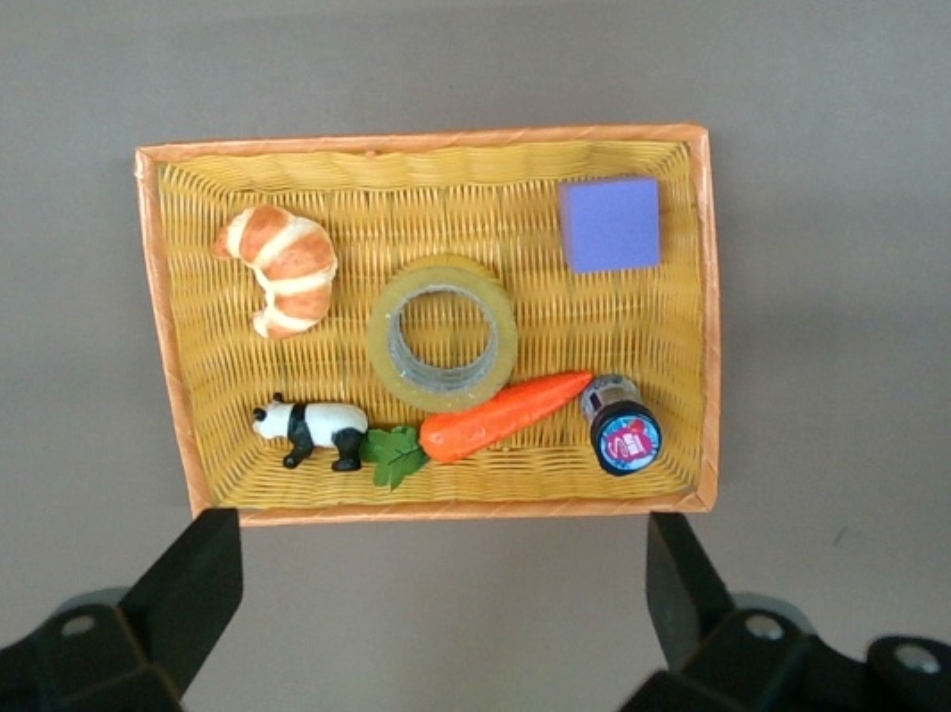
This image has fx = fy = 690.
(1) How much more forward travel do the fingers need to be level with the croissant?
Solution: about 33.7 centimeters
(2) How much more forward travel do the fingers need to be level with the basket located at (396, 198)?
Solution: about 38.4 centimeters
(3) How much more forward travel do the fingers need to be level with the tape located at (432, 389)?
Solution: about 35.2 centimeters
(4) How far do I shift left or right to line up with the basket?
Solution: 6.1 centimeters left
